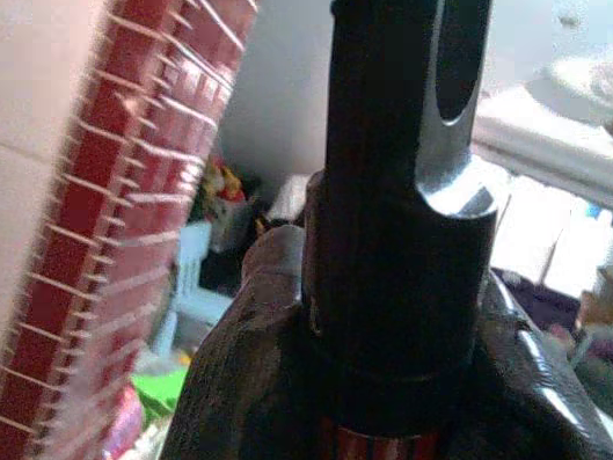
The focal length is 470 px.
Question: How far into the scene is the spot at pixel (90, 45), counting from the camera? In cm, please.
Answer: 43.4 cm

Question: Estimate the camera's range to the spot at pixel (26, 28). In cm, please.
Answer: 45.3 cm

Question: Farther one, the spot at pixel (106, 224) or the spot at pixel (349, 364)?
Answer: The spot at pixel (106, 224)

